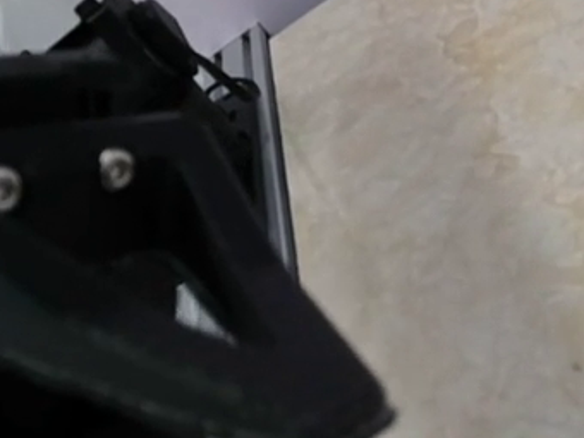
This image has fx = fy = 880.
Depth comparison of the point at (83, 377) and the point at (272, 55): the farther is the point at (272, 55).
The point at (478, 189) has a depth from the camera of 408 millimeters.
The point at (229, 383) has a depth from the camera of 100 millimeters.
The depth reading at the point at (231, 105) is 608 millimeters.
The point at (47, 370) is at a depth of 107 millimeters.
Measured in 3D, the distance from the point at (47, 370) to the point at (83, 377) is 5 millimeters.
